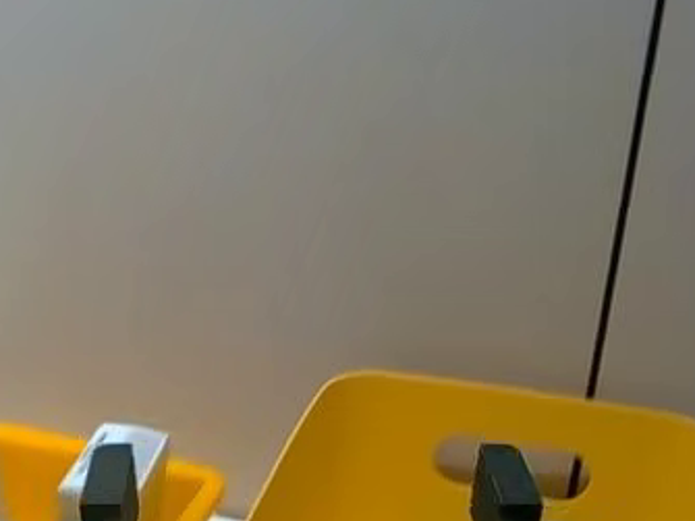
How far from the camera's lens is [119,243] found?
1.541ft

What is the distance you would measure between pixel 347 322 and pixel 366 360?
0.078ft

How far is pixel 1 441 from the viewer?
16.97 inches

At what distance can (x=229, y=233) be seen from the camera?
0.45 m

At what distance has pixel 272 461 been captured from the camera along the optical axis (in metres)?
0.49

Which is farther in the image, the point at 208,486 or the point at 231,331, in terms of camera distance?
the point at 231,331

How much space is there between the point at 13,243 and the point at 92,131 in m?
0.09

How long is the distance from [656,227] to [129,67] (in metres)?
0.28

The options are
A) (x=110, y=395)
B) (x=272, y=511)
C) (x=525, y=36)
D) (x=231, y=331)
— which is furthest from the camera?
(x=110, y=395)

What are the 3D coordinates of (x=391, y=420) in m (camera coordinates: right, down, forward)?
(0.023, 0.087, 0.442)

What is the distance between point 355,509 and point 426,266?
0.466 ft

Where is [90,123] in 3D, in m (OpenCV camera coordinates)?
(-0.146, -0.078, 0.454)

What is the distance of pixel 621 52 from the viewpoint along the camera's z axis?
1.287 ft

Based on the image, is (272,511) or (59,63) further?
(59,63)

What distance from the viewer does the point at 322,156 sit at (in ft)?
1.42

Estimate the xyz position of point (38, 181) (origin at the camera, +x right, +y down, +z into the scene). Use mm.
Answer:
(-183, -47, 470)

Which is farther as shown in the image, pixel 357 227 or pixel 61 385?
pixel 61 385

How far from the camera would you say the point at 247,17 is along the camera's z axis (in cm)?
42.2

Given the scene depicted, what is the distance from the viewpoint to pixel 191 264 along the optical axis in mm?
464

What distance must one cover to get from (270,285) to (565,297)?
0.16m

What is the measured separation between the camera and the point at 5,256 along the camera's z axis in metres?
0.49

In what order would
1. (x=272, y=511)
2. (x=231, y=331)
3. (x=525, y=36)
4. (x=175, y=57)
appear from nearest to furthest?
1. (x=272, y=511)
2. (x=525, y=36)
3. (x=175, y=57)
4. (x=231, y=331)

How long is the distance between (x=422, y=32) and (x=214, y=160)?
12.7 centimetres
